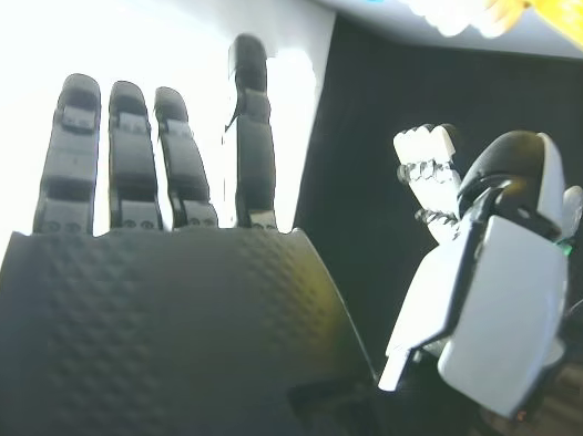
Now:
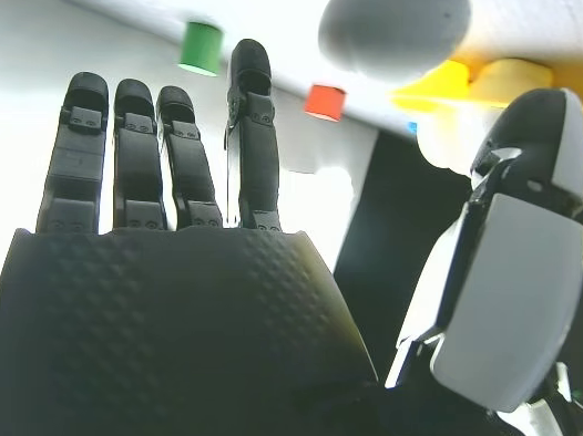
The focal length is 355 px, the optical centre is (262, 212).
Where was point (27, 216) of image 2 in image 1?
out of view
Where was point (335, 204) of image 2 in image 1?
[298, 90]
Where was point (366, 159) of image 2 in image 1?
[326, 41]
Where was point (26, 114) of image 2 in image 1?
out of view
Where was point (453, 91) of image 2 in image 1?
out of view
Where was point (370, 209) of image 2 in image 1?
[333, 98]
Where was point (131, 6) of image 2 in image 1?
out of view
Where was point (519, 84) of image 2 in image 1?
out of view
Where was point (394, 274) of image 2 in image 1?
[360, 162]
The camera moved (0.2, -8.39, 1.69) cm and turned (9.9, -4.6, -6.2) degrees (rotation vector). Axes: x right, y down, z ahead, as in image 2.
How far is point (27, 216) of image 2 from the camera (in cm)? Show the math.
Match in image 1: out of view, so can't triangulate
Depth by eye ≈ 31.5 cm
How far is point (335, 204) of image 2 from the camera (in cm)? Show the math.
Match in image 1: (298, 90)
Lens distortion: small
Corrected for the turn = (298, 90) rotated by (-9.9, 4.6, 6.2) degrees = (334, 160)
Parallax in y = 160 - 204 = -44 px
Pixels from centre = 160 - 212 = -52 px
Depth = (focal length × move down - pixels from centre × move ahead) / parallax = (355 × (-8.39) - (-52) × 1.69) / (-44) = (-2978.45 - (-87.88)) / (-44) = -2890.57 / (-44) = 65.7 cm
